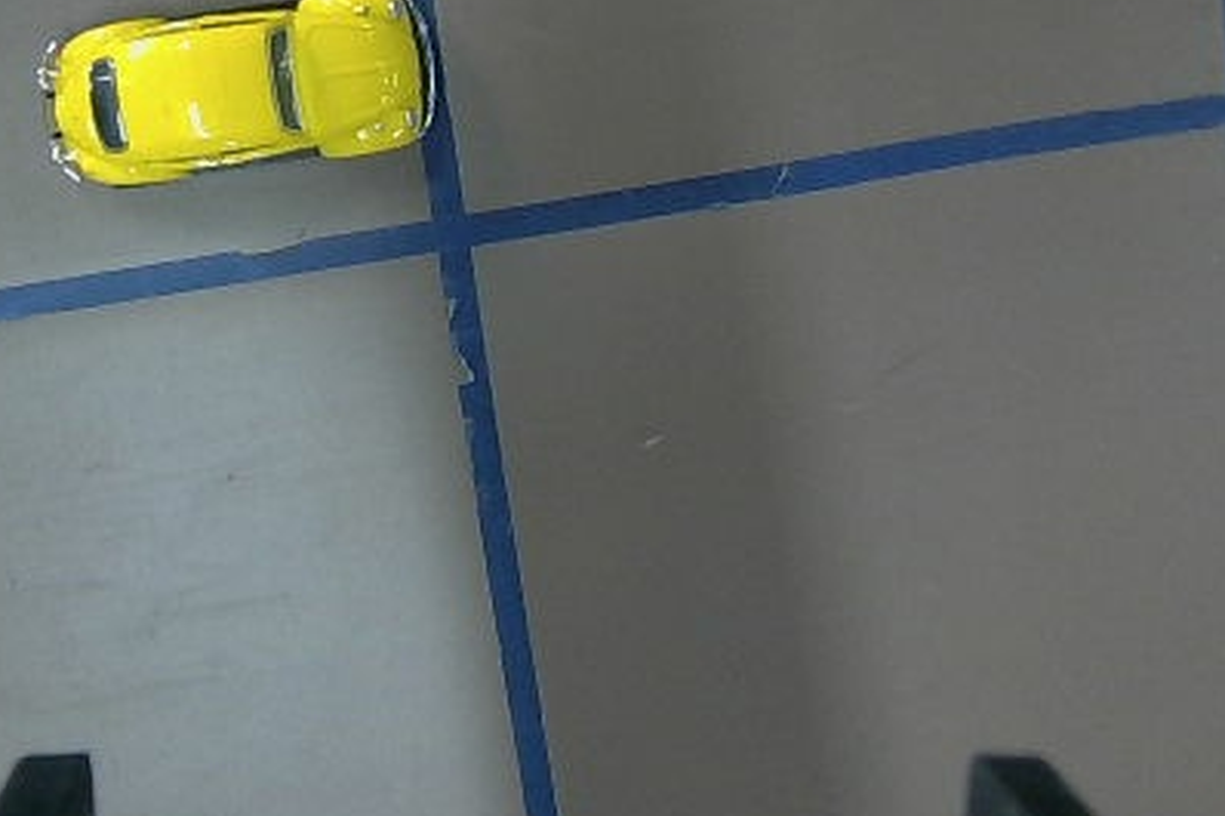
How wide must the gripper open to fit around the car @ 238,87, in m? 0.041 m
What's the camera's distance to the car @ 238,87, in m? 0.390 m
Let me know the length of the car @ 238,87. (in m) 0.110 m
